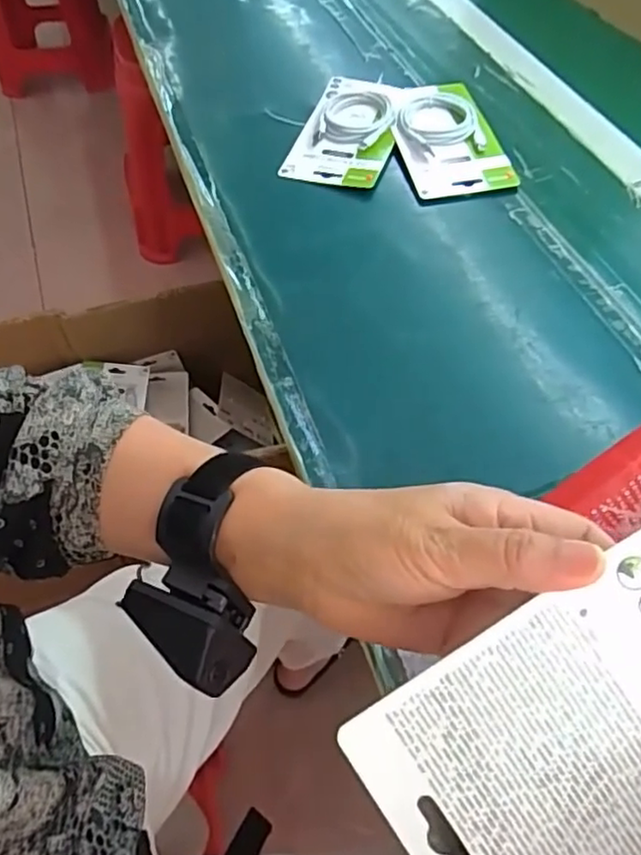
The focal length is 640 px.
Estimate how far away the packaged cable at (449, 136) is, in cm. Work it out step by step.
Edges: (400, 157), (508, 157)
Actual size ≈ 11.2 cm
Size in pixels = 508 - 400 = 108 px
Distance from the camera = focal length × actual size / size in pixels = 640 × 11.2 / 108 = 66.4 cm
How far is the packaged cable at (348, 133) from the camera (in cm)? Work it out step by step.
Edges: (351, 79), (331, 186)
Actual size ≈ 11.6 cm
Size in pixels = √((351 - 331)² + (186 - 79)²) = 109 px
Distance from the camera = focal length × actual size / size in pixels = 640 × 11.6 / 109 = 68.1 cm
